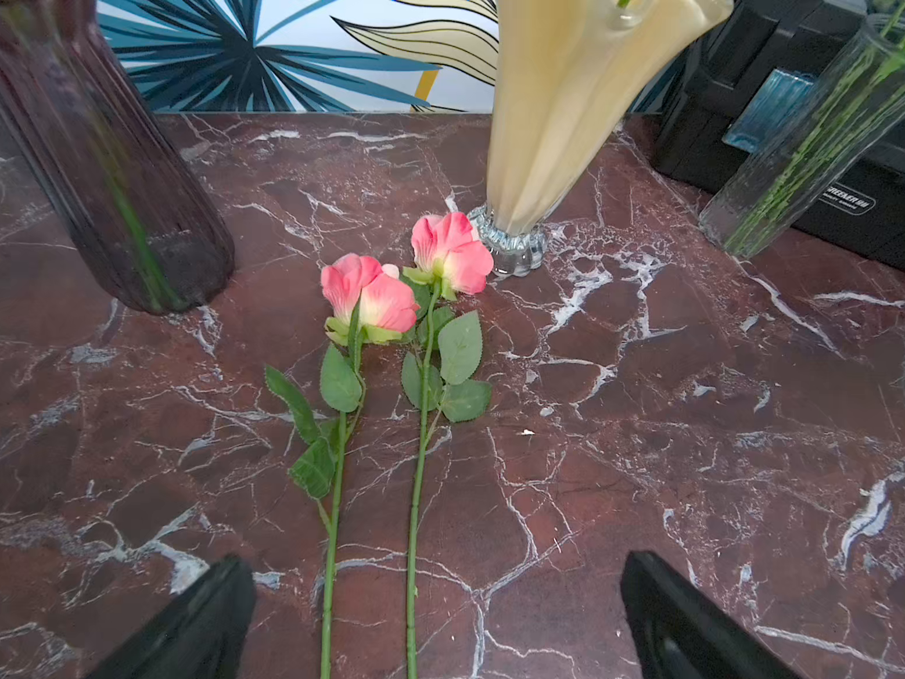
1. The pink rose located at x=451, y=252 is on the left or the right of the end effector?
Right.
2. How far ahead of the fingertips, in the direction they point, is the pink rose located at x=451, y=252? Roughly is fine.
28 centimeters.
